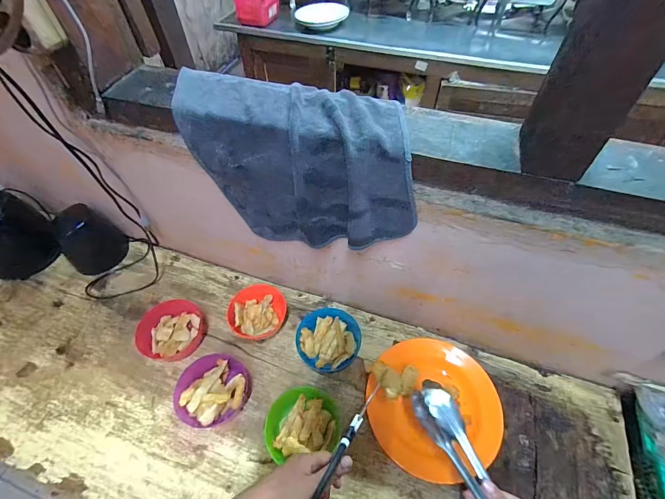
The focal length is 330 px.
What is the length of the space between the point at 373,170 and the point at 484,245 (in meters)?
0.172

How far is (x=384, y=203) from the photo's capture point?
0.423 metres

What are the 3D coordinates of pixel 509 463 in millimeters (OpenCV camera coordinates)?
(275, 332, 514)

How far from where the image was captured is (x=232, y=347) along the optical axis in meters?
0.640

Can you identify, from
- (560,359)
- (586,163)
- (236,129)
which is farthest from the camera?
(560,359)

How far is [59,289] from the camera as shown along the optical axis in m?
0.704

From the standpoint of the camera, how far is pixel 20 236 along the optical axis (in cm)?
71.9

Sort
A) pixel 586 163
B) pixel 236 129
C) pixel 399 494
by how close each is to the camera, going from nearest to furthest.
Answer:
pixel 586 163
pixel 236 129
pixel 399 494

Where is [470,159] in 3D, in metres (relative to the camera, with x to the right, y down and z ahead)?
(0.155, -0.100, 0.370)

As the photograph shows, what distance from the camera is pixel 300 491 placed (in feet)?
1.196

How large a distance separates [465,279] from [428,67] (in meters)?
1.139

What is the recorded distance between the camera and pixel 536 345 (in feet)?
1.883

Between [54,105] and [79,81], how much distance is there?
5.2cm

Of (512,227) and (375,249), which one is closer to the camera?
(512,227)

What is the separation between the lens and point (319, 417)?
526 mm

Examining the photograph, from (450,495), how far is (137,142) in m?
0.703

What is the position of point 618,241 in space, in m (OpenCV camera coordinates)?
(0.307, -0.008, 0.355)

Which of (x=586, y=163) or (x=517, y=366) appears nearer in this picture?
(x=586, y=163)

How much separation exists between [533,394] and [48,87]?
89.8 centimetres

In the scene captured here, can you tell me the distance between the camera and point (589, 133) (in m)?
0.308

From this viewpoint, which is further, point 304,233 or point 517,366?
point 517,366

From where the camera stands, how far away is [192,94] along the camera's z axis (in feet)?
1.510

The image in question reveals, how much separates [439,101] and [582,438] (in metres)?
1.242
